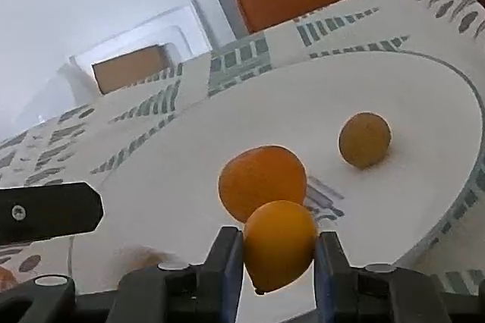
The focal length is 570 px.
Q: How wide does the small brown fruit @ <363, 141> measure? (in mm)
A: 27 millimetres
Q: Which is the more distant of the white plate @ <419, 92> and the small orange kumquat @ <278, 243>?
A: The white plate
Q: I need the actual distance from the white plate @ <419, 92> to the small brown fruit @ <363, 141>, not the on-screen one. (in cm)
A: 3.7 centimetres
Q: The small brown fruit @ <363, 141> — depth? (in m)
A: 0.278 metres
